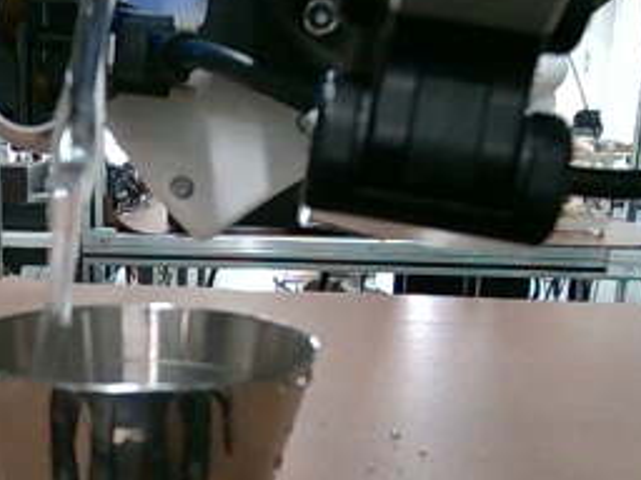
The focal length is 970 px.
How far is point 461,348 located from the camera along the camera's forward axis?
98.3 centimetres

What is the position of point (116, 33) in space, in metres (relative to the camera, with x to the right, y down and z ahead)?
(-0.049, -0.049, 0.235)

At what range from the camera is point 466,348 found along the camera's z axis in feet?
3.228

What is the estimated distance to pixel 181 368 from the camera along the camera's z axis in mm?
139

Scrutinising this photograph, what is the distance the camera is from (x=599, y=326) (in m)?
1.125

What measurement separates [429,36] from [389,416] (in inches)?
24.27

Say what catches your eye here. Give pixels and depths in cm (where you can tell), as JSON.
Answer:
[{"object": "thin clear stream", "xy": [71, 138]}, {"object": "steel cup", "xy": [136, 476], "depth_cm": 10.6}]

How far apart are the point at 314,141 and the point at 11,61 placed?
10.6 centimetres

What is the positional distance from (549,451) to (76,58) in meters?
0.578

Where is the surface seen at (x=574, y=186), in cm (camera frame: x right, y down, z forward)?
(4.8, -1.0, 19.8)

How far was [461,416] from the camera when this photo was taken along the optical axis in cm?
75.6

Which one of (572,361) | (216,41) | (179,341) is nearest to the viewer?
(179,341)

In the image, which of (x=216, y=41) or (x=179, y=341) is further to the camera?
(x=216, y=41)

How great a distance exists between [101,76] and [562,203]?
81mm

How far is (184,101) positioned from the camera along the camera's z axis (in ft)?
0.840

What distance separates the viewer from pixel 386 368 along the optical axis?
2.917ft

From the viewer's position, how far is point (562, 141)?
162mm
